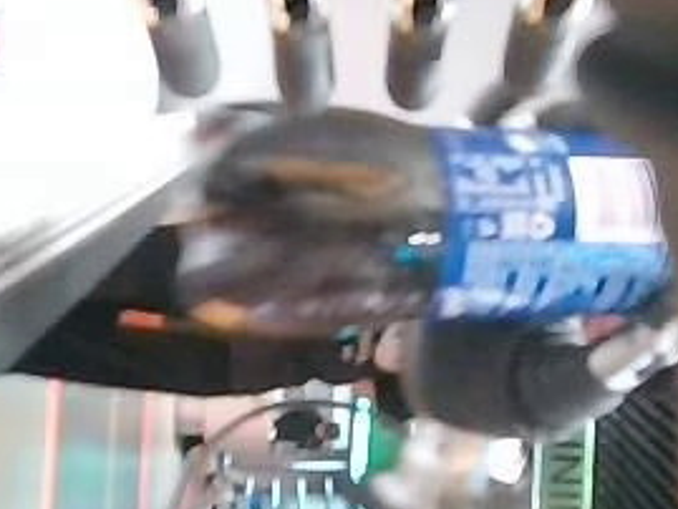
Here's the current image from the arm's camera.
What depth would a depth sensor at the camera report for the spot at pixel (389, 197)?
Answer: Roughly 20.1 cm
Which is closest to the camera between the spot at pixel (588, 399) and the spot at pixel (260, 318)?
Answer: The spot at pixel (260, 318)
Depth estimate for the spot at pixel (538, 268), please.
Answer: Roughly 21.5 cm
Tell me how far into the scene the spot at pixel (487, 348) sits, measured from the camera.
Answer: Roughly 24.2 cm
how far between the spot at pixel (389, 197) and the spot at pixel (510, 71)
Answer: Roughly 4.3 cm
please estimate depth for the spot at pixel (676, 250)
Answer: Roughly 7.2 cm
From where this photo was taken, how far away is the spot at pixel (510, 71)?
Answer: Roughly 17.8 cm
